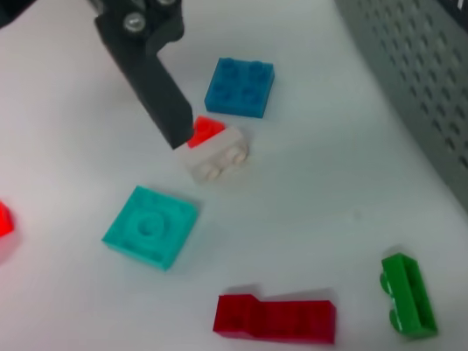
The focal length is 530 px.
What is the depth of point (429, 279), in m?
0.232
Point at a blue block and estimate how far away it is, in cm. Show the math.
Location: (150, 229)
Edges: (120, 212), (185, 240)
Apparent span = √((185 − 120)² + (240 − 212)²) = 71 px
Real span ≈ 3.3 cm
Depth = focal length × real span / apparent span = 530 × 3.3 / 71 = 24.6 cm
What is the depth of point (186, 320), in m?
0.231
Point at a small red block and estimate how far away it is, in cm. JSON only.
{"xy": [206, 127], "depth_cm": 27.2}
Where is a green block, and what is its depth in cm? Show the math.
Location: (411, 315)
Edges: (393, 255), (417, 337)
Apparent span = √((417 − 393)² + (337 − 255)²) = 85 px
Real span ≈ 3.3 cm
Depth = focal length × real span / apparent span = 530 × 3.3 / 85 = 20.6 cm
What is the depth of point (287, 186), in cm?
26.2
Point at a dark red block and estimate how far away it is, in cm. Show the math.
Location: (294, 321)
Edges: (216, 315), (335, 323)
Apparent span = √((335 − 216)² + (323 − 315)²) = 119 px
Real span ≈ 4.9 cm
Depth = focal length × real span / apparent span = 530 × 4.9 / 119 = 21.8 cm
